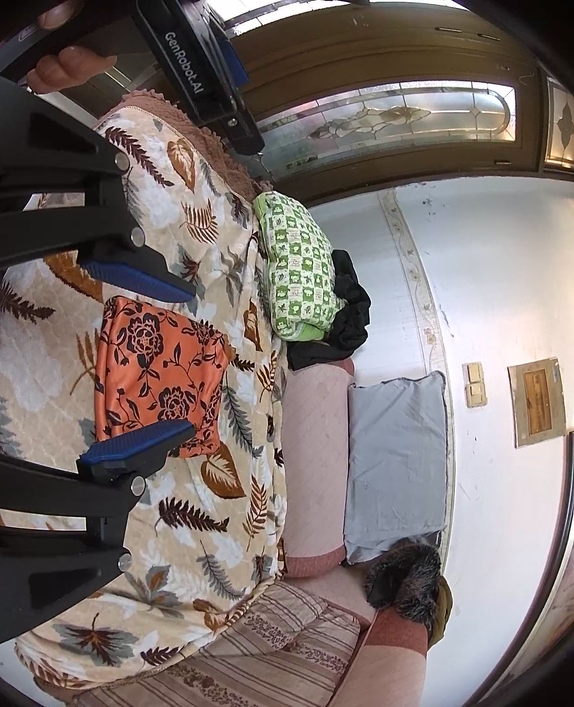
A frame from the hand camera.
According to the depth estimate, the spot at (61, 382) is 11 inches from the camera.
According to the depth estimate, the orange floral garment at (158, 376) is 16 inches from the camera.
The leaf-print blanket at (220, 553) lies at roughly 19 inches from the camera.
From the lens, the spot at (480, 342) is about 33 inches away.
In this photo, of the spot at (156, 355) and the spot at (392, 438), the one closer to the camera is the spot at (156, 355).
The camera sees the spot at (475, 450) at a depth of 29 inches.
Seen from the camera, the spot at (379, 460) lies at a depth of 31 inches.
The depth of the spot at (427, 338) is 37 inches.
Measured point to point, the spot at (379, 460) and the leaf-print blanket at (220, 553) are 23 inches apart.
